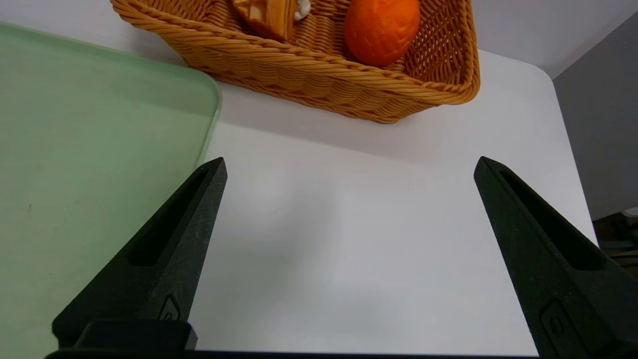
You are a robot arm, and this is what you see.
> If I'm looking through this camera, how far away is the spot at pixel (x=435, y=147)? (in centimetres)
34.2 centimetres.
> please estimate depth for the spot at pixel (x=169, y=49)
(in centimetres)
32.4 centimetres.
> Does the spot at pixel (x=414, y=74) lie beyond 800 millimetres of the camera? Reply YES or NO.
NO.
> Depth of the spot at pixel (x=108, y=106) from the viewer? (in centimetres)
27.9 centimetres.
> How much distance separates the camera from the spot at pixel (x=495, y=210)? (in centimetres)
10.4 centimetres.
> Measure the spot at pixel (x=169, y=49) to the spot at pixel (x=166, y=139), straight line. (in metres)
0.109 metres.
